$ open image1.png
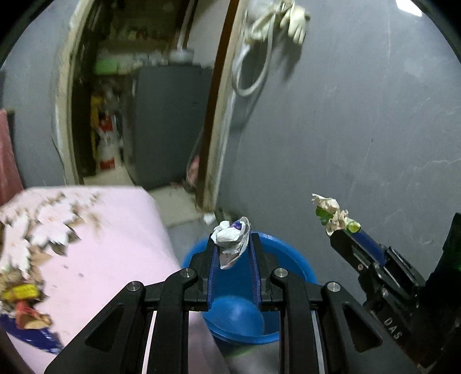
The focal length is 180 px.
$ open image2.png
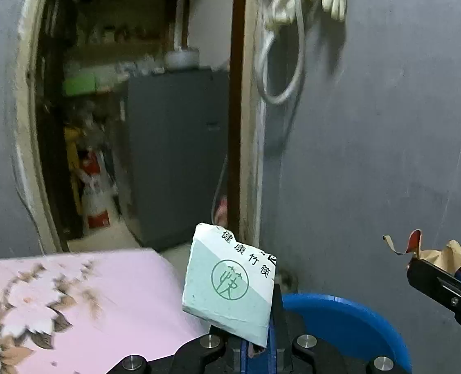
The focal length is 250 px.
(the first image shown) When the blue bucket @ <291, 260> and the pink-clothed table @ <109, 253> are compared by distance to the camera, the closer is the pink-clothed table.
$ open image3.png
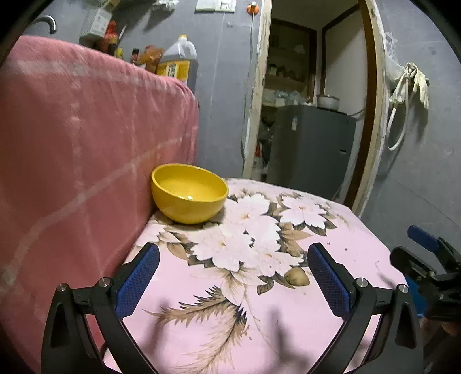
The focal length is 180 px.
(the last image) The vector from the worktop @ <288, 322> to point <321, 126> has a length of 1166 millimetres.
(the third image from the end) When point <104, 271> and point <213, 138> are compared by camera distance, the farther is point <213, 138>.
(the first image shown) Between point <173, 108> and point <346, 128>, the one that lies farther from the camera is point <173, 108>.
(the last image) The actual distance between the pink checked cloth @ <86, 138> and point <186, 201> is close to 159 millimetres.
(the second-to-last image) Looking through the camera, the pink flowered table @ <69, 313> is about 206 millimetres away.
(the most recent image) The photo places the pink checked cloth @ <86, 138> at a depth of 104 millimetres.
